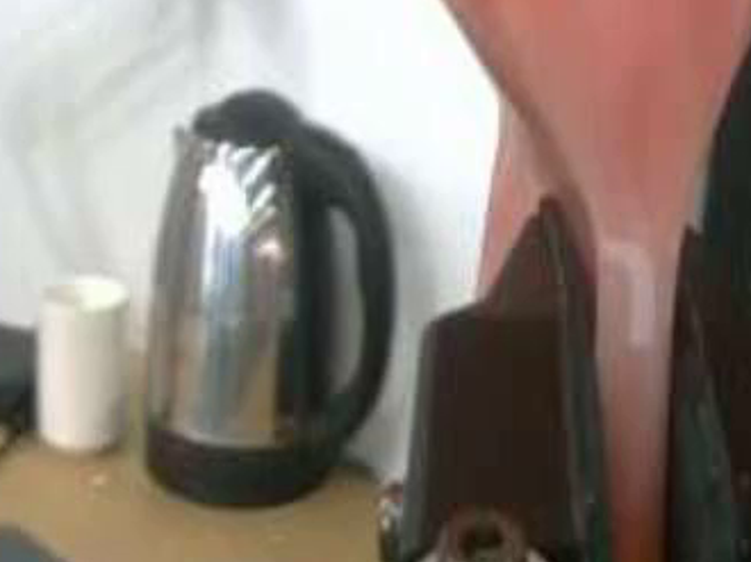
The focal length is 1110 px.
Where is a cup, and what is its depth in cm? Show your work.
Location: (83, 310)
Edge pixels: (37, 364), (124, 364)
Size in pixels = 124 - 37 = 87 px
True size ≈ 6.7 cm
Distance from the camera = focal length · true size / size in pixels = 1110 · 6.7 / 87 = 85.5 cm
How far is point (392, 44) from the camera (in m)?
0.89
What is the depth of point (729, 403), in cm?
10.6
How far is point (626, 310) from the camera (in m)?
0.12
